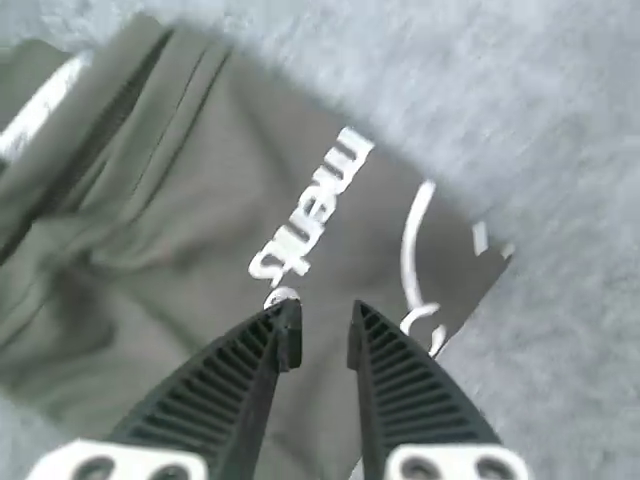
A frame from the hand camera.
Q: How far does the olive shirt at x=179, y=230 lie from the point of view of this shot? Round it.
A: 18 centimetres.
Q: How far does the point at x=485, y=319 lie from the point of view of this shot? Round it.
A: 18 centimetres.
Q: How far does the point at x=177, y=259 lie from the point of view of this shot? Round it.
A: 18 centimetres.
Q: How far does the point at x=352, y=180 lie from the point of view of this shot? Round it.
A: 17 centimetres.
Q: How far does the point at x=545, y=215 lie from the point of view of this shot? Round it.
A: 18 centimetres.
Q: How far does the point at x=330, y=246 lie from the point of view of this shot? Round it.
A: 18 centimetres.
